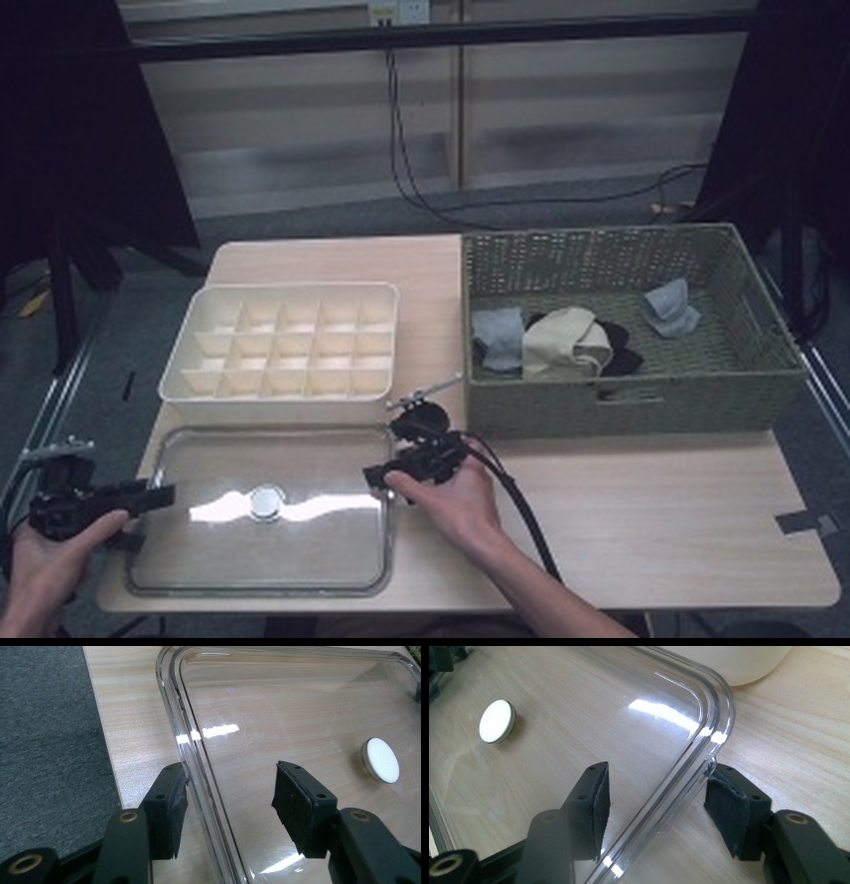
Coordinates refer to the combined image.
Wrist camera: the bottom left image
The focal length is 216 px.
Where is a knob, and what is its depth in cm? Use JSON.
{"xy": [379, 760], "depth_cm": 16.3}
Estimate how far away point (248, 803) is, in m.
0.12
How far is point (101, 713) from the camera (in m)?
0.11
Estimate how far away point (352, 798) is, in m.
0.15
